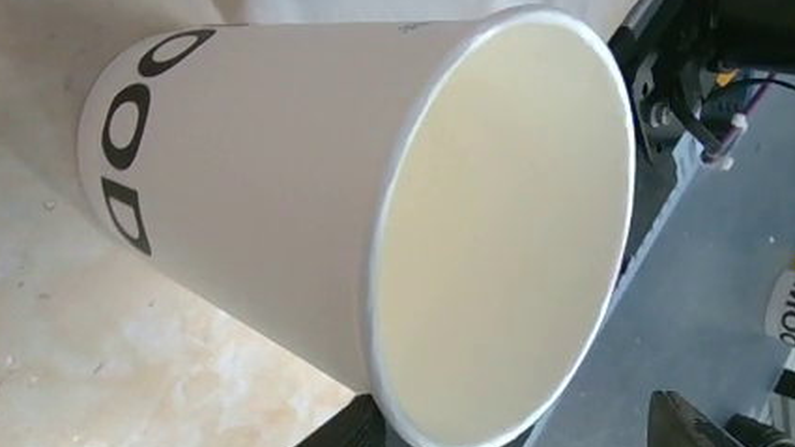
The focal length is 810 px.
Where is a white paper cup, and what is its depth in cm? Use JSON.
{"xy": [361, 174], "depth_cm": 12.6}
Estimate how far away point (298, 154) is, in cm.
13.7
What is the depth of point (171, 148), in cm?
16.2
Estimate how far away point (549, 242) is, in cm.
19.5
